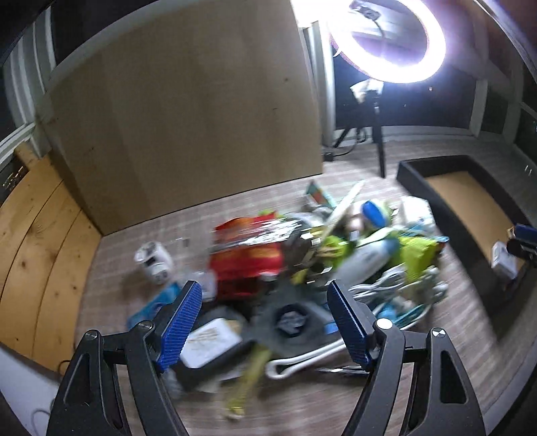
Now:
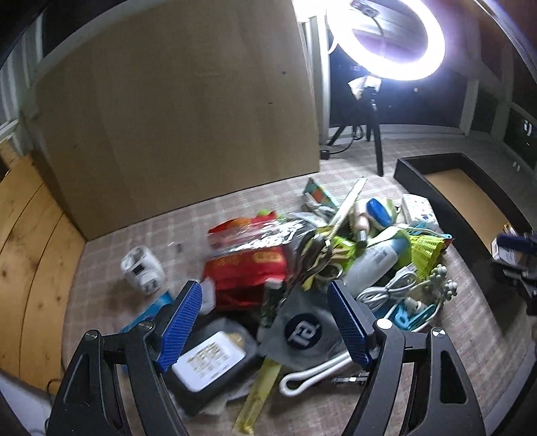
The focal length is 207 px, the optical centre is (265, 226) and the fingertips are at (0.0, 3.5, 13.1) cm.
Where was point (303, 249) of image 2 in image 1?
[296, 246]
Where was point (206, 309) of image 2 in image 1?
[209, 296]
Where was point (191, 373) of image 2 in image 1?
[190, 353]
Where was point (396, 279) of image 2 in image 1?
[385, 278]
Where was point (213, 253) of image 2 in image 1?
[216, 248]
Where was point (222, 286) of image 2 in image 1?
[223, 278]
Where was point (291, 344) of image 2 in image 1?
[279, 331]
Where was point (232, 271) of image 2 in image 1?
[232, 265]
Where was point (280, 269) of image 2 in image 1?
[275, 264]
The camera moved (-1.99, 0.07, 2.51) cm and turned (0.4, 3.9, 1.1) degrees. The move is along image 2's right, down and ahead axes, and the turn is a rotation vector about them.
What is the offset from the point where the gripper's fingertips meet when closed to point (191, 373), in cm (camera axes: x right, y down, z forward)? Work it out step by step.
In image 1: (190, 353)
Lens distortion: too large to triangulate
Depth ≈ 14.9 cm
Right of the camera ≈ -7.0 cm
Down from the camera ≈ 13.7 cm
Offset = (right, down, depth) - fingertips = (-7.0, 13.7, 14.9) - (0.0, 3.5, 13.1) = (-7.0, 10.2, 1.8) cm
Between the fingers? no
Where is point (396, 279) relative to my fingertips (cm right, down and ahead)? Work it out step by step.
In image 1: (385, 278)
Lens distortion: too large to triangulate
Depth ≈ 19.6 cm
Right of the camera ≈ 14.9 cm
Down from the camera ≈ 6.0 cm
Offset = (right, down, depth) - fingertips = (14.9, 6.0, 19.6) - (0.0, 3.5, 13.1) = (14.9, 2.5, 6.5) cm
Between the fingers? no
